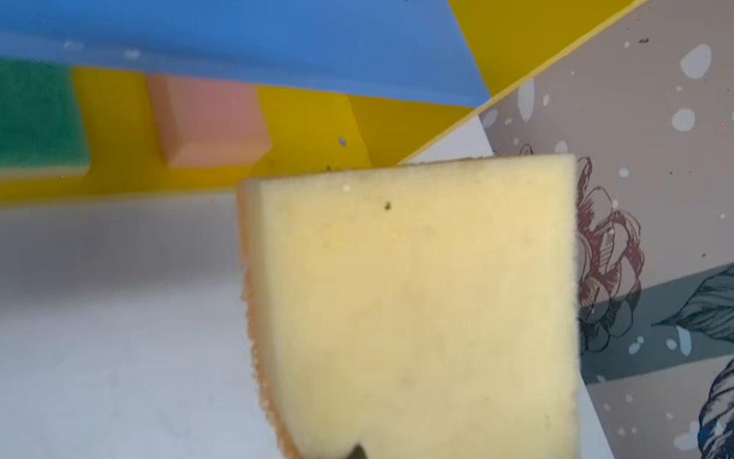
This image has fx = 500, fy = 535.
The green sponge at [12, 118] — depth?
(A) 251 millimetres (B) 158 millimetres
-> A
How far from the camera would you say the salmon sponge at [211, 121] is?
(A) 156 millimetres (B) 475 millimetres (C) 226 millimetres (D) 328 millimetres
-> D
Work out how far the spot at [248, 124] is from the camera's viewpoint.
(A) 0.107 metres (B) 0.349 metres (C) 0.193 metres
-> B
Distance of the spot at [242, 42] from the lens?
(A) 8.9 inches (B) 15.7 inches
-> A
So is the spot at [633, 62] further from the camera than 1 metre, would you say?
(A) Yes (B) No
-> B
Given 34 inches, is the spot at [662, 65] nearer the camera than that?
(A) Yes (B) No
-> A
